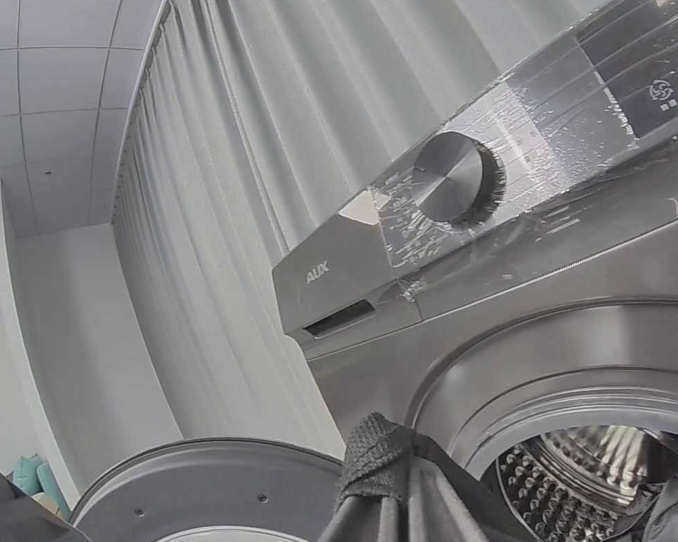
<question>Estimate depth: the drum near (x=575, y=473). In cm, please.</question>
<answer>44.7</answer>
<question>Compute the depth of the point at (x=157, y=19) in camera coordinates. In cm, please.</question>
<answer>196.8</answer>
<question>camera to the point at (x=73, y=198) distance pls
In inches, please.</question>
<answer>135.5</answer>
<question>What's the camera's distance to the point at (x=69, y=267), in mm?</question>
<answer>3723</answer>
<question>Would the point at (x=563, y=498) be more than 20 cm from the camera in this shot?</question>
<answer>Yes</answer>
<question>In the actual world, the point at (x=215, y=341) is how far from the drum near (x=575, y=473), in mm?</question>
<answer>1951</answer>
